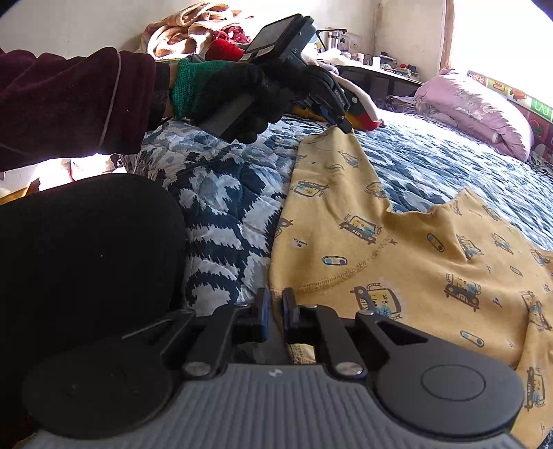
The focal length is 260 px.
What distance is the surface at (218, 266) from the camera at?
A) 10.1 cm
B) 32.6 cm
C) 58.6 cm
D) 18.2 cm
D) 18.2 cm
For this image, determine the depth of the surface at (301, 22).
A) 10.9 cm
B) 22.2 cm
B) 22.2 cm
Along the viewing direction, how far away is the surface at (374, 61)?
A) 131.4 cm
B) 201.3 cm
A) 131.4 cm
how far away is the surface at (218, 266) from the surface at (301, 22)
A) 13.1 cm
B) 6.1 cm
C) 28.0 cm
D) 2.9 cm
C) 28.0 cm
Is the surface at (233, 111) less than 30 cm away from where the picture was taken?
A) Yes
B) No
A) Yes
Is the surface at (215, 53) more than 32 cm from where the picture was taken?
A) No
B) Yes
B) Yes
